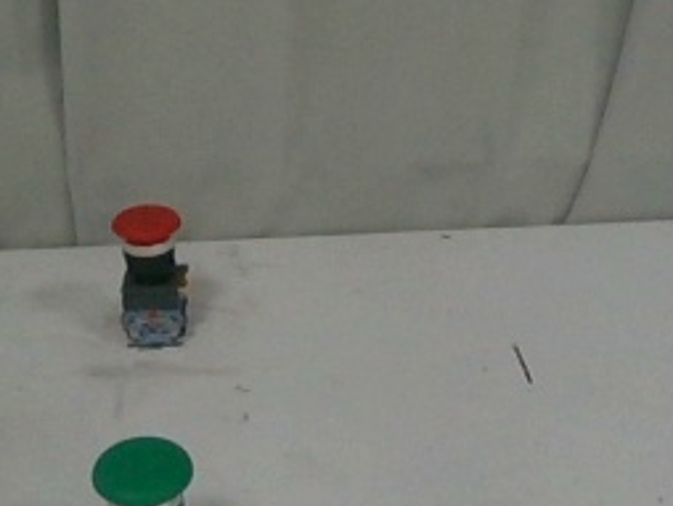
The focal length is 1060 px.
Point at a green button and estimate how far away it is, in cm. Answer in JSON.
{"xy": [139, 475], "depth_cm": 40.2}
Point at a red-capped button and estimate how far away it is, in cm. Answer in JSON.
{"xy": [152, 223], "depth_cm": 57.8}
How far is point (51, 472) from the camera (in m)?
0.517
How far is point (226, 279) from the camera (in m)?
0.674
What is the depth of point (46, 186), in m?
0.683
